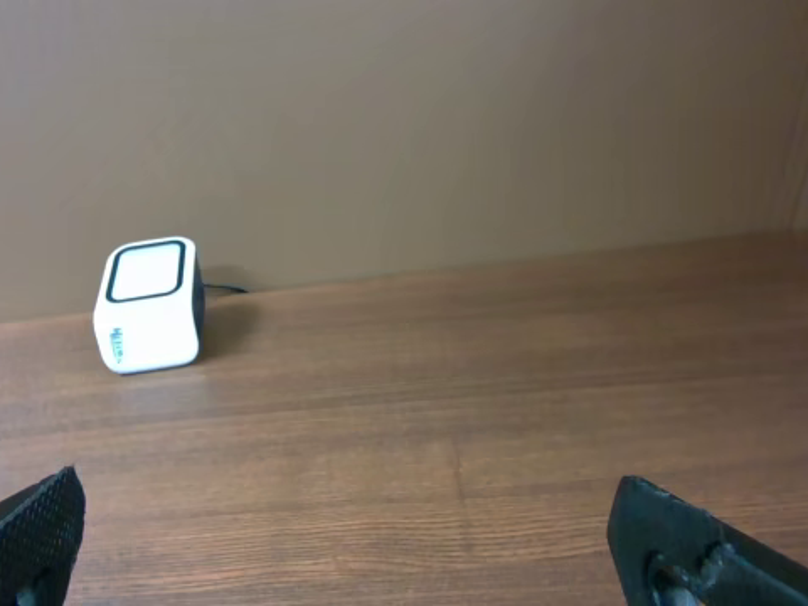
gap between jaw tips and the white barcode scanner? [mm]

roughly 438 millimeters

